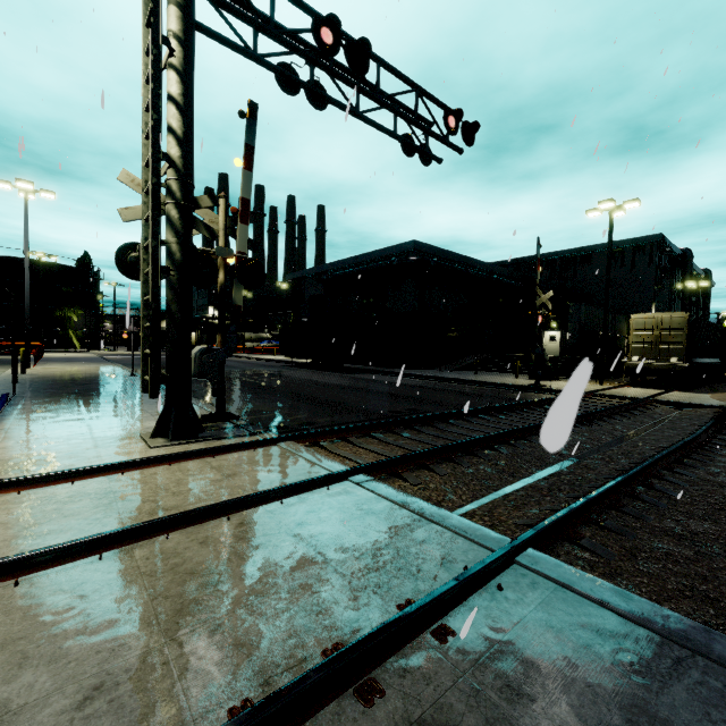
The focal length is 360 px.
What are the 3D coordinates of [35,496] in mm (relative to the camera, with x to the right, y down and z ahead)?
(-3726, 1518, 4133)

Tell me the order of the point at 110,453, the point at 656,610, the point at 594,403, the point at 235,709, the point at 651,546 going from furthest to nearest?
the point at 594,403, the point at 110,453, the point at 651,546, the point at 656,610, the point at 235,709

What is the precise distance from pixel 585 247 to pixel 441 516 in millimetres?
53976

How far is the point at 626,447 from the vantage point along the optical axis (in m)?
8.02

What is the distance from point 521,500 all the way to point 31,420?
32.1 ft

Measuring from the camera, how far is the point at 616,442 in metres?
8.52

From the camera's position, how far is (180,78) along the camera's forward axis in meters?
6.23

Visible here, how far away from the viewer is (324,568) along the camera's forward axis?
2959 millimetres

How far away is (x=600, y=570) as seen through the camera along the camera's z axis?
3229 millimetres

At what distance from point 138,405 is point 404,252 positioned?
2549cm

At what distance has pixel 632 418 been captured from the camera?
1152 centimetres

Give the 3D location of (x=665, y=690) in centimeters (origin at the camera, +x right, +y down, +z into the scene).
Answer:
(165, 178, 198)

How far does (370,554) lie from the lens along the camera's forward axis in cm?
319

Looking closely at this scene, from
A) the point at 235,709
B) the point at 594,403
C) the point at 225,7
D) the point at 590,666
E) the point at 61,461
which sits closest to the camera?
the point at 235,709

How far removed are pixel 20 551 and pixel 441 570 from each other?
354 centimetres

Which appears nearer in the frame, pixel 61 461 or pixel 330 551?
pixel 330 551

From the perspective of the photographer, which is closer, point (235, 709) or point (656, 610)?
point (235, 709)

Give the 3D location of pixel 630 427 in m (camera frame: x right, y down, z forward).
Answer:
(7.60, 1.82, 10.32)

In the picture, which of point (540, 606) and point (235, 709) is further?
point (540, 606)

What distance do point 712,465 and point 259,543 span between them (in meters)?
8.06

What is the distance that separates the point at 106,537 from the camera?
3096 mm

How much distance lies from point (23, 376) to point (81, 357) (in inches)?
736

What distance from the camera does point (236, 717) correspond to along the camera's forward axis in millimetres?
1610
